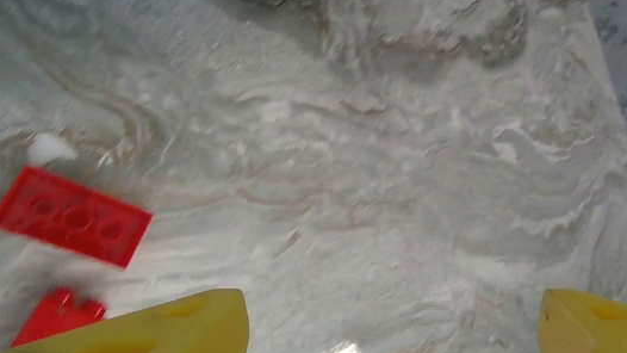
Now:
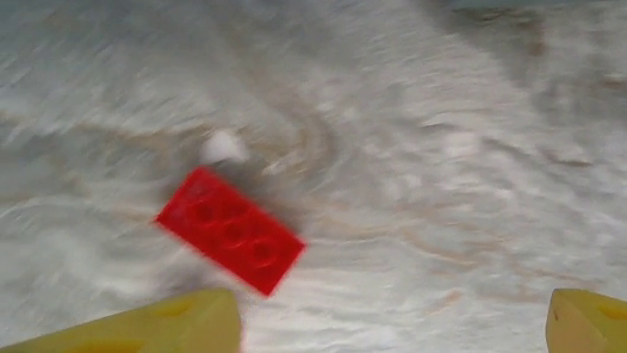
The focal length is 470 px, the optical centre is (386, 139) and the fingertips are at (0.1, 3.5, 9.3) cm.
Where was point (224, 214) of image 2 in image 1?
[64, 206]
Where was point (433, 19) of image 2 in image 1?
[227, 11]
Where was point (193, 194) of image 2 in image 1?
[27, 195]
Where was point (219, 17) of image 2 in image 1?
[17, 30]
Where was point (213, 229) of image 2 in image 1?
[56, 221]
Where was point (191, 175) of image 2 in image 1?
[20, 179]
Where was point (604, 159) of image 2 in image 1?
[395, 104]
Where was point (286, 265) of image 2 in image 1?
[137, 238]
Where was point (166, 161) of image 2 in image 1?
out of view
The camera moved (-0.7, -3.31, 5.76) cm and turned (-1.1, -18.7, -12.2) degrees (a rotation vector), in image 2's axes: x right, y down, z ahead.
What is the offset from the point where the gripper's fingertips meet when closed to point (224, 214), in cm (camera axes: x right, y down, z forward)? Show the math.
Same point in image 1: (64, 206)
Lens distortion: small
Without the rotation = (64, 206) rotated by (1.1, 18.7, 12.2) degrees = (248, 143)
Parallax in y = 143 - 214 = -71 px
Pixels from centre = 143 - 139 = 4 px
Depth = (focal length * move down - pixels from centre * move ahead) / parallax = (470 * (-3.31) - 4 * 5.76) / (-71) = (-1555.7 - 23.04) / (-71) = -1578.74 / (-71) = 22.2 cm
Right of the camera = (x - centre x) * depth / focal length = (224 - 386) * 22.2 / 470 = -7.7 cm
Down from the camera = (y - centre y) * depth / focal length = (214 - 139) * 22.2 / 470 = 3.5 cm
From the fingertips = (right, down, depth) - fingertips = (-7.7, 3.5, 22.2) - (0.1, 3.5, 9.3) = (-7.8, 0.0, 12.9) cm
Would closing now pinch that exact spot? no
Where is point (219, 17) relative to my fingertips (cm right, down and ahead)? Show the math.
Same point in image 1: (17, 30)
Lens distortion: small
Without the rotation = (17, 30) rotated by (1.1, 18.7, 12.2) degrees = (244, -11)
Parallax in y = -11 - 17 = -28 px
Pixels from centre = -11 - 139 = -150 px
Depth = (focal length * move down - pixels from centre * move ahead) / parallax = (470 * (-3.31) - (-150) * 5.76) / (-28) = (-1555.7 - (-864)) / (-28) = -691.7 / (-28) = 24.7 cm
Right of the camera = (x - centre x) * depth / focal length = (219 - 386) * 24.7 / 470 = -8.8 cm
Down from the camera = (y - centre y) * depth / focal length = (17 - 139) * 24.7 / 470 = -6.4 cm
From the fingertips = (right, down, depth) - fingertips = (-8.8, -6.4, 24.7) - (0.1, 3.5, 9.3) = (-8.9, -9.9, 15.4) cm
Would closing now pinch that exact spot? no
